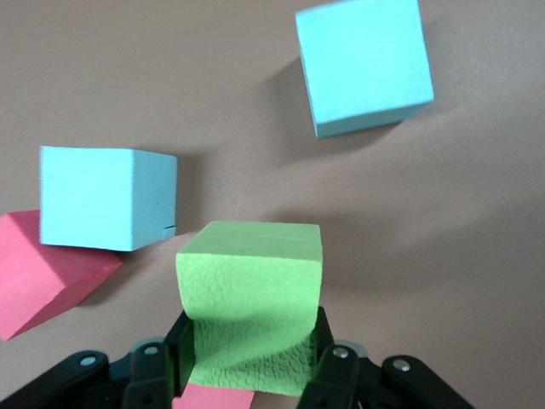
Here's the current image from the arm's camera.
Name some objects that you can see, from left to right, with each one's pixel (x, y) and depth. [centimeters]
pink cube: [39, 283]; 20.2 cm
blue cube: [111, 198]; 18.9 cm
blue cube: [364, 62]; 16.8 cm

